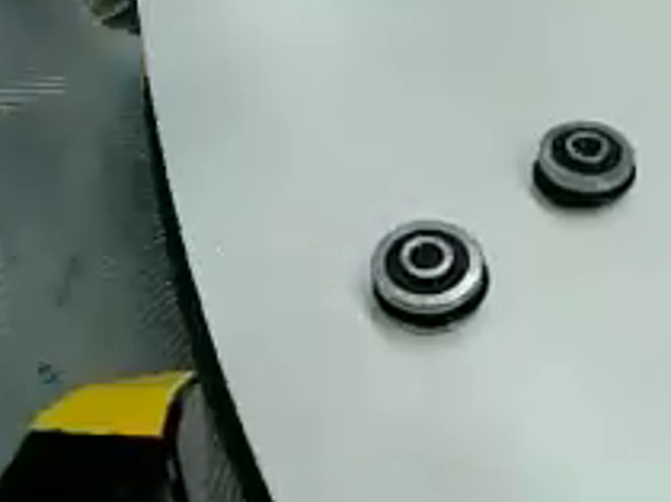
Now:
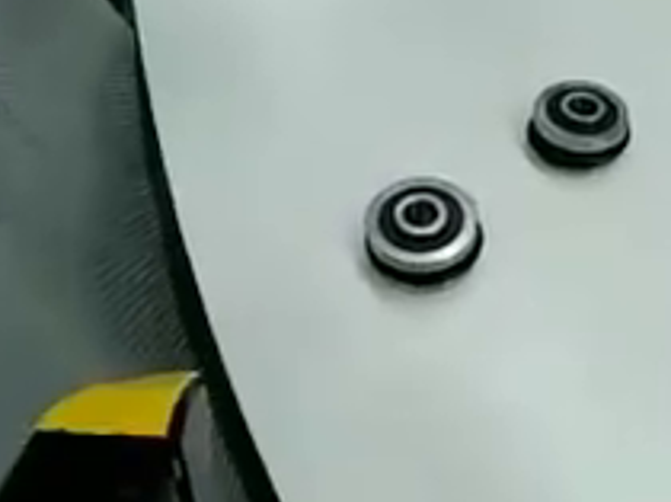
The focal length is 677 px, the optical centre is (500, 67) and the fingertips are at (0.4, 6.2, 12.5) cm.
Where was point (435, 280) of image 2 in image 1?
[441, 321]
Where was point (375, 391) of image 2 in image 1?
[385, 428]
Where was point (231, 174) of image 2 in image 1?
[242, 215]
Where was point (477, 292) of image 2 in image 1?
[484, 331]
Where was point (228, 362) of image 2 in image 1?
[238, 406]
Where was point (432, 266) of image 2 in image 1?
[439, 308]
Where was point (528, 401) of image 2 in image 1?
[535, 432]
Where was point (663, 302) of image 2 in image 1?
[666, 332]
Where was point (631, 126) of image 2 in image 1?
[635, 165]
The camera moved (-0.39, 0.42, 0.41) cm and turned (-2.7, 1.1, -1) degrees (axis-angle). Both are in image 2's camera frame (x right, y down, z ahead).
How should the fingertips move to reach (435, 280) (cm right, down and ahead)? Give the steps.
In image 1: (441, 321)
Lens distortion: large, but it has little effect on this depth
Corrected for the turn = (441, 321) rotated by (2.7, -1.1, 1) degrees = (425, 284)
Shift in x = 425 − 435 = -10 px
Pixels from centre = 425 − 500 = -75 px
Depth = (focal length × move right − pixels from centre × move ahead) ÷ shift = (677 × (-0.39) − (-75) × 0.41) ÷ (-10) = (-264.03 − (-30.75)) ÷ (-10) = -233.28 ÷ (-10) = 23.3 cm
Right of the camera ≈ -2.3 cm
Down from the camera ≈ 7.6 cm
From the fingertips = (right, down, depth) − fingertips = (-2.3, 7.6, 23.3) − (0.4, 6.2, 12.5) = (-2.7, 1.4, 10.8) cm
Would the fingertips close on that exact spot? no
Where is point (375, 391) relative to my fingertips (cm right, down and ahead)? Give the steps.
In image 1: (385, 428)
Lens distortion: too large to triangulate
Depth by eye ≈ 20.2 cm
Right of the camera ≈ -4.1 cm
Down from the camera ≈ 10.7 cm
From the fingertips = (right, down, depth) − fingertips = (-4.1, 10.7, 20.2) − (0.4, 6.2, 12.5) = (-4.5, 4.5, 7.7) cm
Would the fingertips close on that exact spot? no
